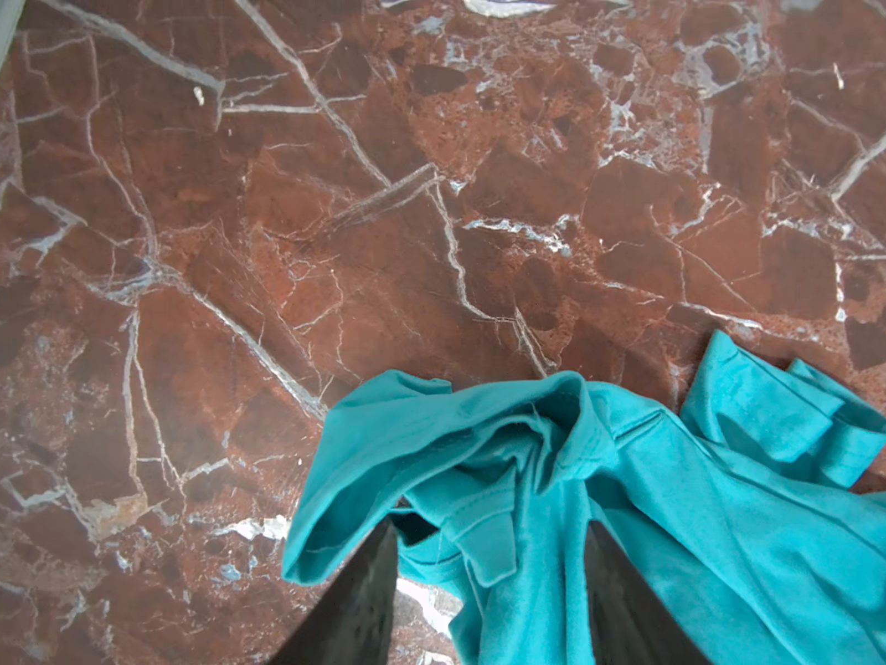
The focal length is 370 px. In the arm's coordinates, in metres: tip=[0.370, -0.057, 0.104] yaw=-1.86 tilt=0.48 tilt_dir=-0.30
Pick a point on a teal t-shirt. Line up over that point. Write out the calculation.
Teal t-shirt: at (795, 571)
Where the gripper would land: (483, 440)
Offset right in the image ≈ 0.128 m
Offset up in the image ≈ -0.040 m
Image right, in the arm's axes = (cos(yaw), sin(yaw)) = (cos(-1.86), sin(-1.86)) = (-0.285, -0.958)
Image up, in the arm's axes = (-sin(yaw), cos(yaw)) = (0.958, -0.285)
Move = offset right · image right + offset up · image up = 0.128 · (-0.285, -0.958) + (-0.040) · (0.958, -0.285) = (-0.075, -0.111) m
Goal = tip + move = (0.370, -0.057) + (-0.075, -0.111) = (0.295, -0.168) m
Distance to move = √((-0.075)² + (-0.111)²) = 0.134 m
Lined up already (within 0.02 m)? 0.134 ≥ 0.02, so no
